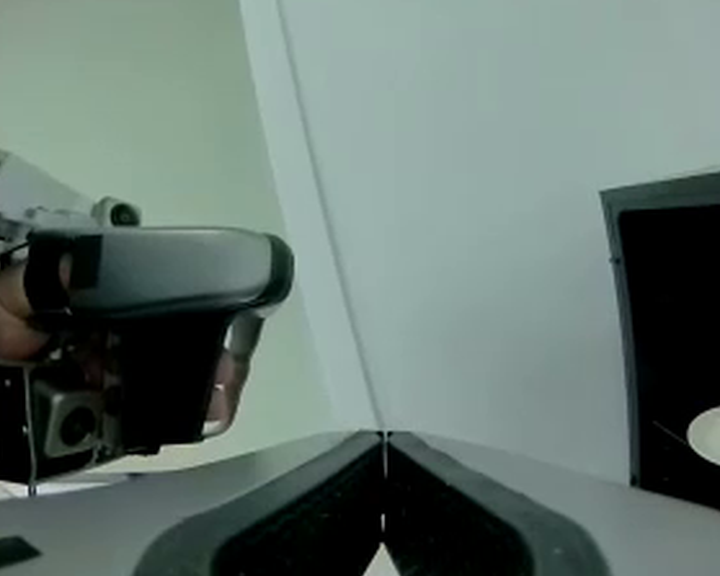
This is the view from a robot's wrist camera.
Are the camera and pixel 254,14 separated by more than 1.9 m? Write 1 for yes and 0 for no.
0
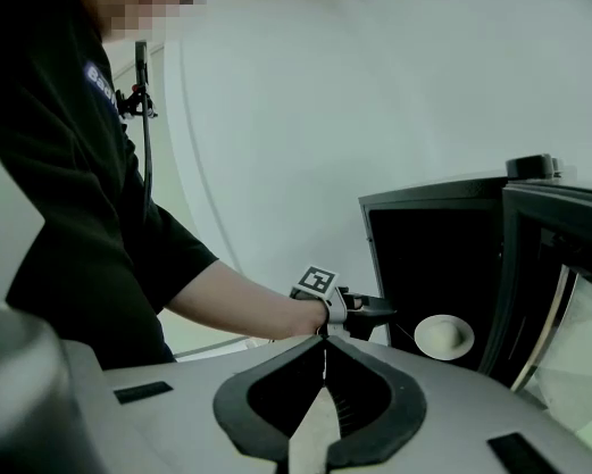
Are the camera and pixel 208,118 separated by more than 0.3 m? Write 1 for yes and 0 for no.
1
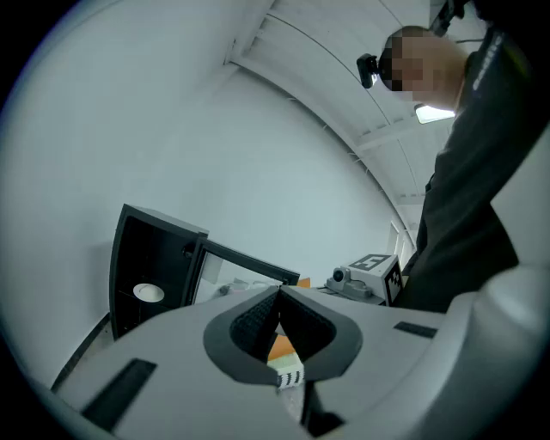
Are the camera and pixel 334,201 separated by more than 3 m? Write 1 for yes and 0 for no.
0
